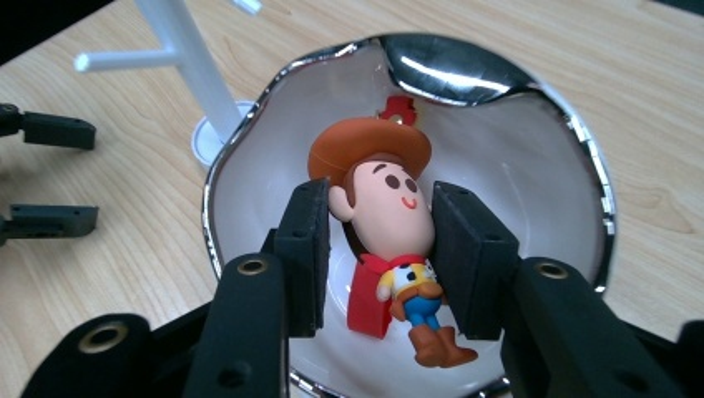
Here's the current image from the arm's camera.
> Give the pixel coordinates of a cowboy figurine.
(386, 224)
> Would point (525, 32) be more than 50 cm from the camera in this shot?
no
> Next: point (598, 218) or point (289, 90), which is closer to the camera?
point (598, 218)
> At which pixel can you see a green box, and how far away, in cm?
I can't find the green box in this picture.
